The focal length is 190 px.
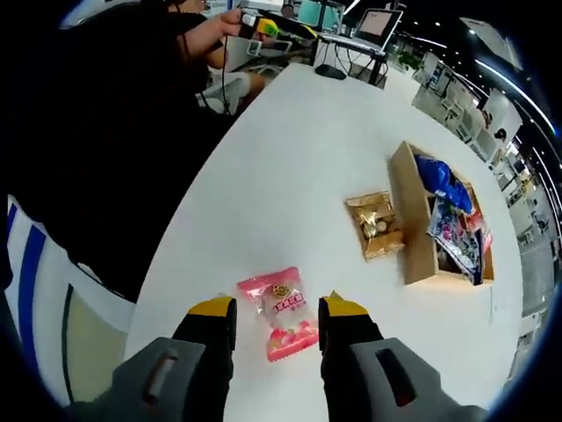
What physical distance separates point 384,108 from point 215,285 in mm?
533

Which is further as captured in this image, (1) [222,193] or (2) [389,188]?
(2) [389,188]

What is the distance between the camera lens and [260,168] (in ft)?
0.691

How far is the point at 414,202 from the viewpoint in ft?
0.580

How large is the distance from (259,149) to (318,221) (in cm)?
11.9

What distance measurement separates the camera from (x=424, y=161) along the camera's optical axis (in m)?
0.182

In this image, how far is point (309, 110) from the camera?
29.7 cm

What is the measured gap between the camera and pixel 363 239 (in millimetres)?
175

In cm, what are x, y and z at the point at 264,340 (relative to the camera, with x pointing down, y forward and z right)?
(10.2, 12.4, -1.1)

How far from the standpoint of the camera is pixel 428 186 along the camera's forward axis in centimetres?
16.5

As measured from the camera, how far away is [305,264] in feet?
0.527

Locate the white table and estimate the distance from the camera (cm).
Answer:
(290, 158), 22.4 cm

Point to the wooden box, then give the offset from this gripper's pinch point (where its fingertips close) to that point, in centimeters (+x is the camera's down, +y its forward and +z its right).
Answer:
(413, 237), offset (-2.9, 3.8, 14.0)

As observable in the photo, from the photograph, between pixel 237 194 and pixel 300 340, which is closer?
pixel 300 340

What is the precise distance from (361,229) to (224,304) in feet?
0.492

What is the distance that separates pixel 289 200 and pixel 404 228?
146 millimetres

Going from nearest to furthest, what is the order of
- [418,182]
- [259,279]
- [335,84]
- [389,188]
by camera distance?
1. [259,279]
2. [418,182]
3. [389,188]
4. [335,84]

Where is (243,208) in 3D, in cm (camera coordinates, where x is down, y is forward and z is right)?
(-0.6, 18.2, -3.4)

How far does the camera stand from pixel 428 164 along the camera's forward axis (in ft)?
0.562
